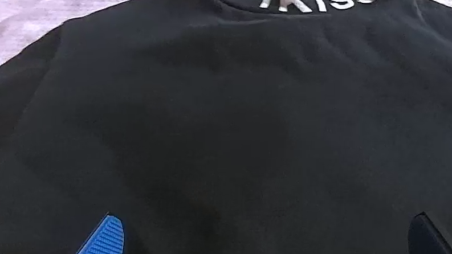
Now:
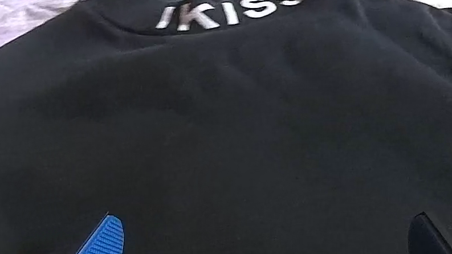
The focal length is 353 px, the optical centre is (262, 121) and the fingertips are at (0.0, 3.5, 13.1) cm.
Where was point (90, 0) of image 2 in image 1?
out of view
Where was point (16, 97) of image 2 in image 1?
[131, 47]
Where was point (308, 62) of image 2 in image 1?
[382, 45]
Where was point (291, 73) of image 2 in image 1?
[370, 52]
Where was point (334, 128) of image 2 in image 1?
[405, 94]
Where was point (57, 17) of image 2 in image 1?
out of view
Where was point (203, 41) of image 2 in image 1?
[301, 21]
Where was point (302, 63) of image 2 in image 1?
[378, 46]
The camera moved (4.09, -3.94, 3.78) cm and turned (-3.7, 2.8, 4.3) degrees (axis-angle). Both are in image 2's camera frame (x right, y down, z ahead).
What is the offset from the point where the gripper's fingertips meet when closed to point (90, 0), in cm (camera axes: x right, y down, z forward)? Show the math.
Same point in image 1: out of view, so can't triangulate
Depth ≈ 19.3 cm
Right of the camera ≈ -10.8 cm
Down from the camera ≈ -7.6 cm
From the fingertips = (right, down, depth) − fingertips = (-10.8, -7.6, 19.3) − (0.0, 3.5, 13.1) = (-10.8, -11.1, 6.2) cm
Between the fingers? no
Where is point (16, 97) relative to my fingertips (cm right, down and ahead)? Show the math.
Same point in image 1: (131, 47)
Lens distortion: too large to triangulate
Depth ≈ 16.2 cm
Right of the camera ≈ -13.8 cm
Down from the camera ≈ -1.3 cm
From the fingertips = (right, down, depth) − fingertips = (-13.8, -1.3, 16.2) − (0.0, 3.5, 13.1) = (-13.8, -4.8, 3.1) cm
Between the fingers? no
